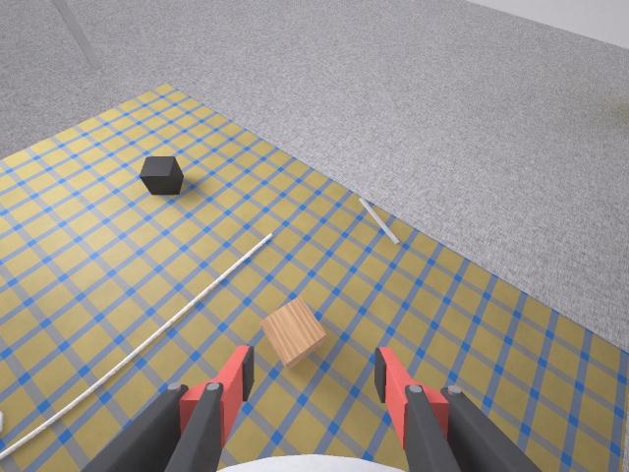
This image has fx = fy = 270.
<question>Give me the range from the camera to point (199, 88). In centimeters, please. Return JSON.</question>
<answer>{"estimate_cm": 199.6}</answer>
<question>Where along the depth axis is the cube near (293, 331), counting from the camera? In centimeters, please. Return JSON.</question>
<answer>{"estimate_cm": 22.6}</answer>
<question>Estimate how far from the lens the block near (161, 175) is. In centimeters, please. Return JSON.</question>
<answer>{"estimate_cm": 32.0}</answer>
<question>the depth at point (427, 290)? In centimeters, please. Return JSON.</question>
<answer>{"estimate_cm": 29.7}</answer>
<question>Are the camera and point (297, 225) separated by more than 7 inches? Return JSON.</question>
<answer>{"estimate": true}</answer>
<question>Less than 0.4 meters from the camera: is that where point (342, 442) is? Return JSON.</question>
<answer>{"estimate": true}</answer>
